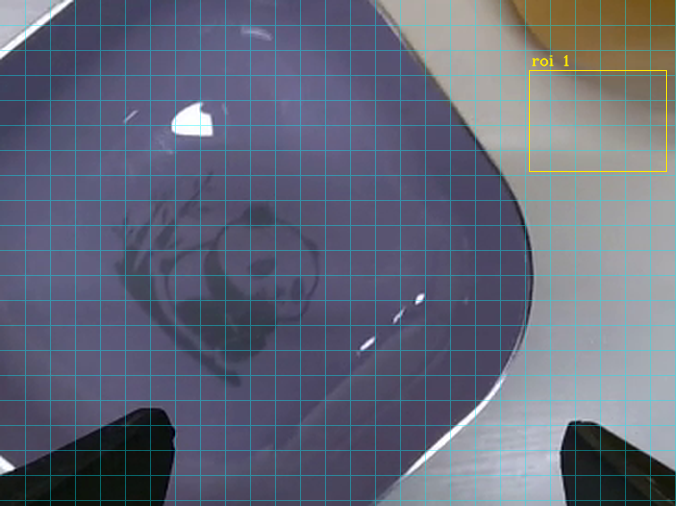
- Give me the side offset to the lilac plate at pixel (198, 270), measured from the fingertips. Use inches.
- Around 2.0 in left.
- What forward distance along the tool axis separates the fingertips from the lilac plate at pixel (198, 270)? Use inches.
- I'd say 2.7 in.
